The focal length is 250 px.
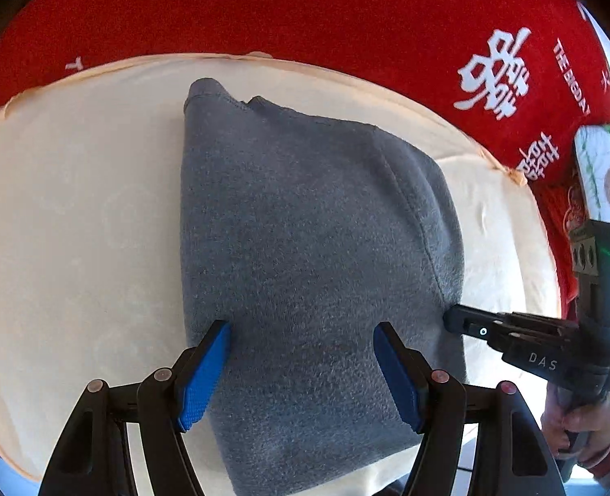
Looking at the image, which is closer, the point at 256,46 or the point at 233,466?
the point at 233,466

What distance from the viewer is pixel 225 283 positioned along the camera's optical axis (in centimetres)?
10.9

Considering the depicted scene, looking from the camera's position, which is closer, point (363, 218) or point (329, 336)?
point (329, 336)

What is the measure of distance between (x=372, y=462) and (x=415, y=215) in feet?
0.570

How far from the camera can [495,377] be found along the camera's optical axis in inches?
8.81

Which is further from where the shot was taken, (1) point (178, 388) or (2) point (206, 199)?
(2) point (206, 199)

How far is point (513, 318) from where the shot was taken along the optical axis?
0.484 ft

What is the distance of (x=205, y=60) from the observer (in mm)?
219

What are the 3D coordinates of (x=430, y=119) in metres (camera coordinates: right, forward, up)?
(0.193, 0.316, 0.199)

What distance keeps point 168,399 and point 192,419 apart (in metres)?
0.010

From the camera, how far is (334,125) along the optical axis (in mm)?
176

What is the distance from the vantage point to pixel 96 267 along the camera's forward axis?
0.127 metres

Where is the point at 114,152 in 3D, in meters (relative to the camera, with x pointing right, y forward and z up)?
(-0.159, 0.154, 0.082)

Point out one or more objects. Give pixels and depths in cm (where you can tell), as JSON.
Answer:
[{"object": "printed packet", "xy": [601, 169]}, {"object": "cream cloth", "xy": [75, 234]}, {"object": "grey fleece garment", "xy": [308, 250], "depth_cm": 12.3}]

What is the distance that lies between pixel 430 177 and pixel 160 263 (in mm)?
218

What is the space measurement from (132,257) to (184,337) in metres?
0.064

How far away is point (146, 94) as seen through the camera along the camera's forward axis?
182 millimetres

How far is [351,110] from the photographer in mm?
253
